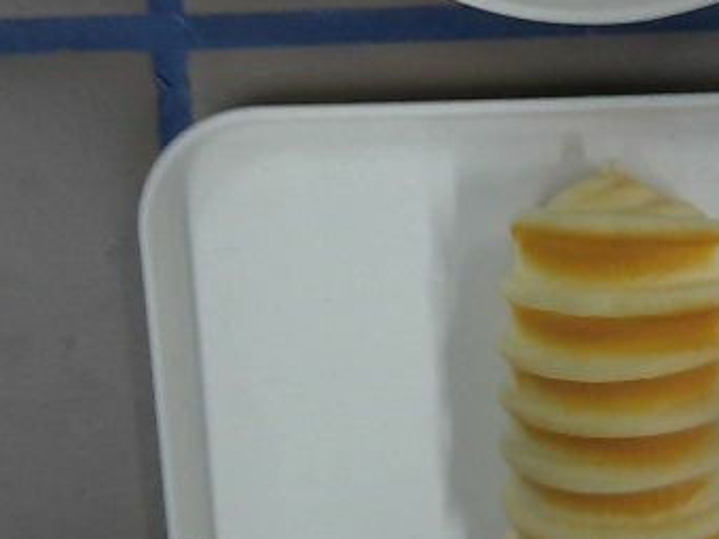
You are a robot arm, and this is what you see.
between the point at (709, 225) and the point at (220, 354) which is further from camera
The point at (220, 354)
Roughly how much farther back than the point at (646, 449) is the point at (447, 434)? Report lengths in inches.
Approximately 1.9 inches
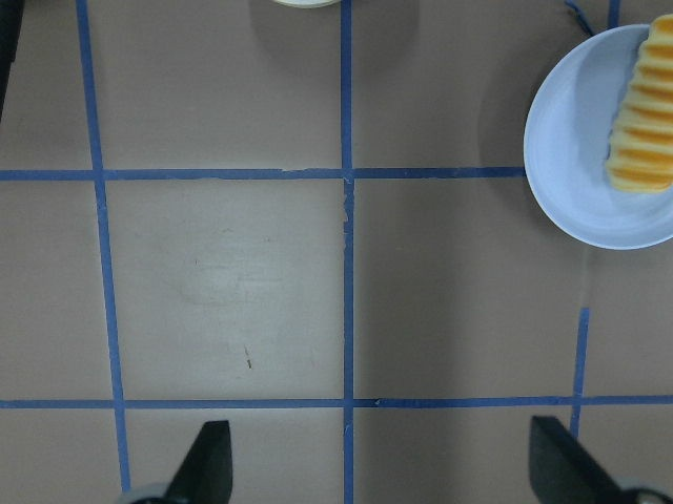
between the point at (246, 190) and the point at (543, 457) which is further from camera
The point at (246, 190)
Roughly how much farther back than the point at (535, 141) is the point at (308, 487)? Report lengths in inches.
Approximately 3.0 inches
